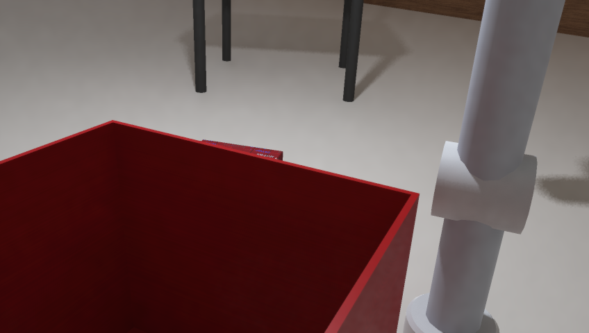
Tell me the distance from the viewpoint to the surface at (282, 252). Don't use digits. thirty-nine centimetres
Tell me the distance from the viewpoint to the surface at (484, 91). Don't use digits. thirty-eight centimetres
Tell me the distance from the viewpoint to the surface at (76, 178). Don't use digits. forty centimetres
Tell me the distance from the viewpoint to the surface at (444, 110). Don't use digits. one hundred twenty-five centimetres
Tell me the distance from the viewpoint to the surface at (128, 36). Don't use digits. one hundred ninety-five centimetres
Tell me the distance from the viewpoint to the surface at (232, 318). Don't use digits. forty-four centimetres
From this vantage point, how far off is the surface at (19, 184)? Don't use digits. thirty-five centimetres
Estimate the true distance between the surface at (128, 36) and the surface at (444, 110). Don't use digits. one hundred twenty-eight centimetres
